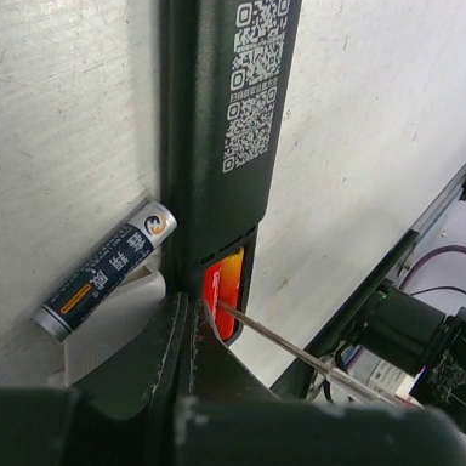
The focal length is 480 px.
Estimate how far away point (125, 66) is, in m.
0.100
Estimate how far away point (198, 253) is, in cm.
13.5
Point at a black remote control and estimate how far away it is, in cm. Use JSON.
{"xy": [236, 102], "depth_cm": 11.2}
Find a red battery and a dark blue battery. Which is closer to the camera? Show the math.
Red battery: at (226, 287), depth ≈ 16.4 cm
Dark blue battery: at (106, 270), depth ≈ 11.4 cm
Comparison: 11.4 < 16.4
Closer to the camera: dark blue battery
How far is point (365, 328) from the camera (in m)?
0.403
